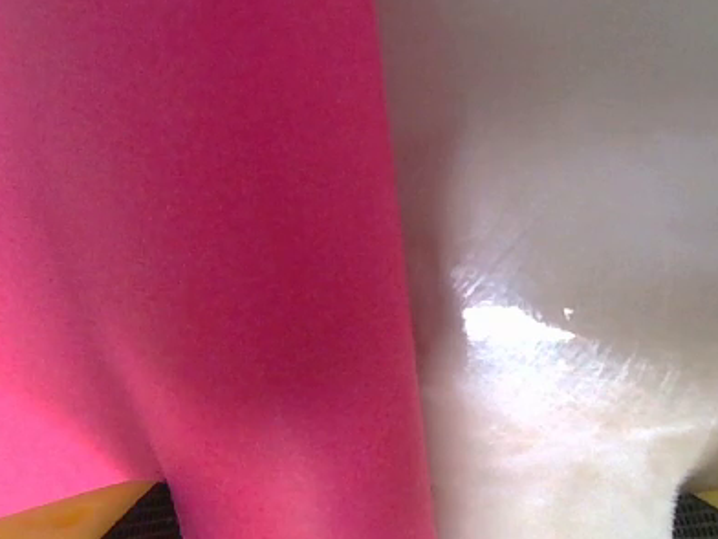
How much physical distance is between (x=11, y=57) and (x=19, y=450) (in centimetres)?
6.5

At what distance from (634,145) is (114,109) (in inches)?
2.02

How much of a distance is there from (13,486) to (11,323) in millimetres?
37

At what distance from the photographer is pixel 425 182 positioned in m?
0.075

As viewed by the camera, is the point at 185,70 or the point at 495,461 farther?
the point at 495,461

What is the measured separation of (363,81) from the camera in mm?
69

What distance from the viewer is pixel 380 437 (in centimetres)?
8.7

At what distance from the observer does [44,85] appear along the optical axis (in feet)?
0.251

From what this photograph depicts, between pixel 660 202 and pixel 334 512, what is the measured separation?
0.053m

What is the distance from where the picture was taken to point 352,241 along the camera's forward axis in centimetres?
7.5

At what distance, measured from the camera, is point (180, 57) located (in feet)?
0.224

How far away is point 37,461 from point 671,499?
0.301ft

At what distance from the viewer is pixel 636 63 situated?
6.2cm

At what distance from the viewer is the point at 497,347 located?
0.272 ft

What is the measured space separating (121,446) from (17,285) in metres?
0.025

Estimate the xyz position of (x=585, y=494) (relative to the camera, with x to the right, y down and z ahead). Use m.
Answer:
(0.029, 0.029, 0.090)

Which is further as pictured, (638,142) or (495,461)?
(495,461)

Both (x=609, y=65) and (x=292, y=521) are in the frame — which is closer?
(x=609, y=65)

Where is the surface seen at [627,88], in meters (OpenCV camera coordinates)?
(0.025, -0.017, 0.064)

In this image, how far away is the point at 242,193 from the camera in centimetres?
7.3

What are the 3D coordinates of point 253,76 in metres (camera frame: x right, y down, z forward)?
(-0.010, -0.018, 0.067)
